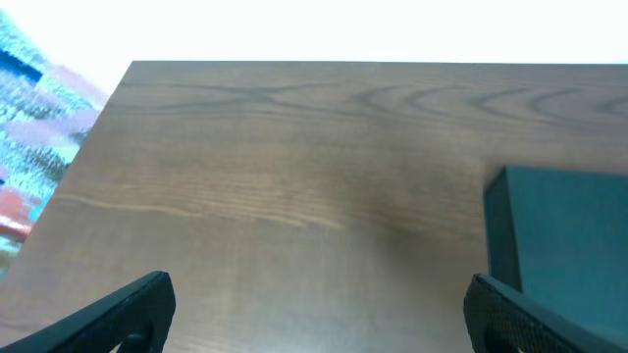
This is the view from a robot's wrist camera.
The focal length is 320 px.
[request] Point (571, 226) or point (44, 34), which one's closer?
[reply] point (571, 226)
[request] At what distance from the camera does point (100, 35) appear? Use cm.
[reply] 66.8 cm
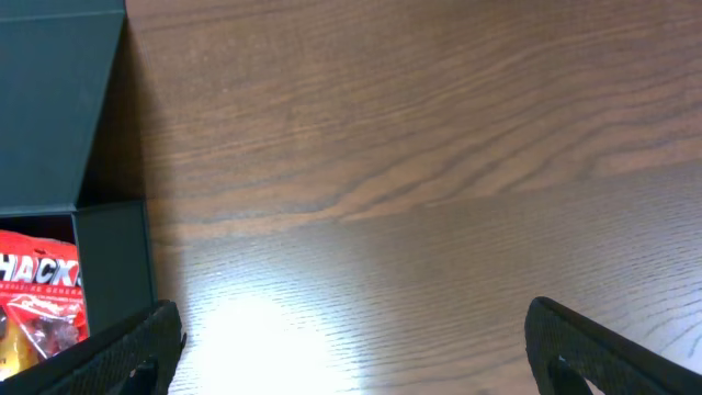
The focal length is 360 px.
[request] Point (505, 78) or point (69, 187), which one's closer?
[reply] point (69, 187)
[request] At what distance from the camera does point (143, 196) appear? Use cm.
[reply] 32.6 cm
